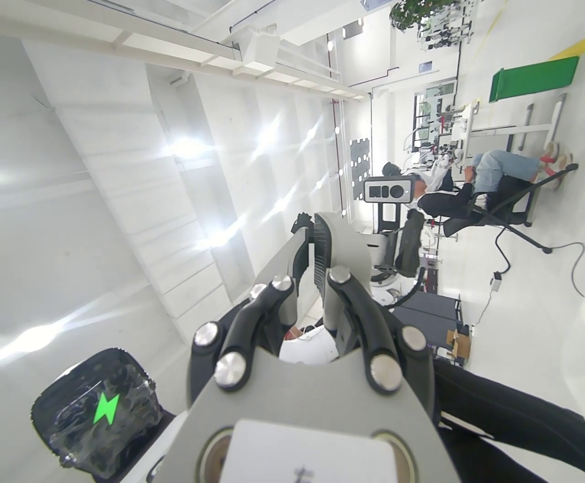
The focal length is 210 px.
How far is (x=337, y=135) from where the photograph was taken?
7.68m

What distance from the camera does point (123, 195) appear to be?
451.9 centimetres

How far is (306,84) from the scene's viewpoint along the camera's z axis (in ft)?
20.84

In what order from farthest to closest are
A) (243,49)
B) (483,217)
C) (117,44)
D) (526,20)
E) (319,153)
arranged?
(319,153) → (243,49) → (117,44) → (526,20) → (483,217)

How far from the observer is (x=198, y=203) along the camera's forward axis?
206.58 inches

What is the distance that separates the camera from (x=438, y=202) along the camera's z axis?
1855mm

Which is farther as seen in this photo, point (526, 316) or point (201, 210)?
point (201, 210)

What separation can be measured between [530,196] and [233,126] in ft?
19.25

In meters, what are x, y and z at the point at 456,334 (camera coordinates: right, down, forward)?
(2.939, 2.166, 4.081)

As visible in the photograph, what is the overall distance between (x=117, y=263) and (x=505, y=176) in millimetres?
6801

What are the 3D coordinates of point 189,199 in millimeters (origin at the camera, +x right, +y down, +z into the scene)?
(-3065, -681, 5175)

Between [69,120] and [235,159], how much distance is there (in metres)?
3.18

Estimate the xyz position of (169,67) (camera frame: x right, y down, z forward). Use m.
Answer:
(-3.246, -3.652, 4.719)

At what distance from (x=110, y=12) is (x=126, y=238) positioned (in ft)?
13.68

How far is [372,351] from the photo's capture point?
0.204 feet

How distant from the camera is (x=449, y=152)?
88.25 inches

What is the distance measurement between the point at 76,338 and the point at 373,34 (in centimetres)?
1039.6

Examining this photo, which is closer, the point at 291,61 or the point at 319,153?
the point at 291,61

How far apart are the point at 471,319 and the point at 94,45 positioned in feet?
28.58

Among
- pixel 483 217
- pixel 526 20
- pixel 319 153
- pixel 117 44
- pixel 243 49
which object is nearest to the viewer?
pixel 483 217

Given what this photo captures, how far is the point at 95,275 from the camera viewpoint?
4452 millimetres

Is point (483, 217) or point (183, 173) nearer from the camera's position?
point (483, 217)

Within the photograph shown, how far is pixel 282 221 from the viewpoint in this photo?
6.49 m
